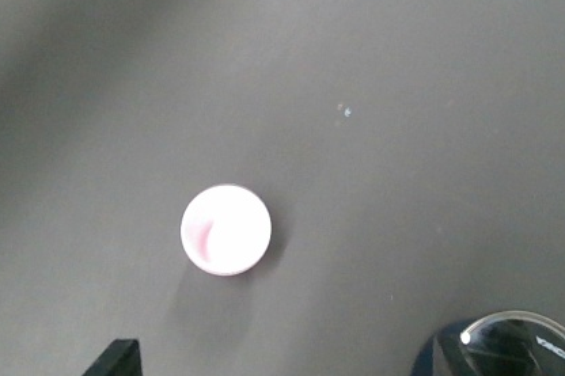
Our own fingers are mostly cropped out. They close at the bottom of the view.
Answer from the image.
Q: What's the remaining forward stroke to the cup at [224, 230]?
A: 33.4cm
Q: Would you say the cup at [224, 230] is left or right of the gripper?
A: left
